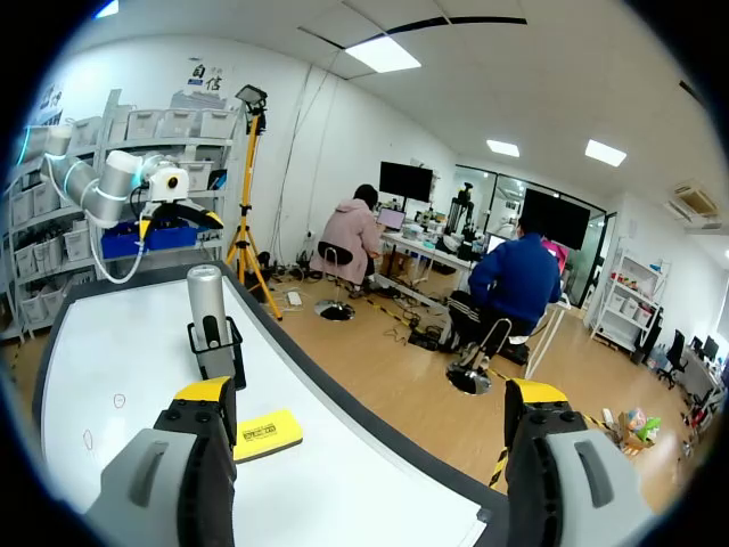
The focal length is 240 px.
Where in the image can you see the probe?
[209, 308]

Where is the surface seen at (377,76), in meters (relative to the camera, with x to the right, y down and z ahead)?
(0.092, -2.626, 2.304)

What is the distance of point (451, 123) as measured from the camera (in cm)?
338.7

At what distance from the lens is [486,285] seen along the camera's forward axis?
48.78 inches

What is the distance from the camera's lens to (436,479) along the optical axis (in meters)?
0.234

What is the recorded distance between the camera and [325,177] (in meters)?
2.877

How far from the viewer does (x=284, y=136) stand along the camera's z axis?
224.3 cm

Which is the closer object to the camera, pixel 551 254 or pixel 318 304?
pixel 551 254

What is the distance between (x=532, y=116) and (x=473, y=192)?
10.046ft

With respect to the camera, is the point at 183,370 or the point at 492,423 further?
the point at 492,423

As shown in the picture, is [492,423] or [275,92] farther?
[275,92]

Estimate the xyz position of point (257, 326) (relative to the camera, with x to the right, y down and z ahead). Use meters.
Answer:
(-0.251, 0.106, 0.487)

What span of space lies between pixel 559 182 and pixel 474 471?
18.790 feet

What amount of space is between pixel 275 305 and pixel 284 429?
169.4cm

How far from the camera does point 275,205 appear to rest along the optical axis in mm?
2515

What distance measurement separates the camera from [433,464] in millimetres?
259

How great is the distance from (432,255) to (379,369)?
3.106 feet

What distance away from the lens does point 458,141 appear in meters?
4.248
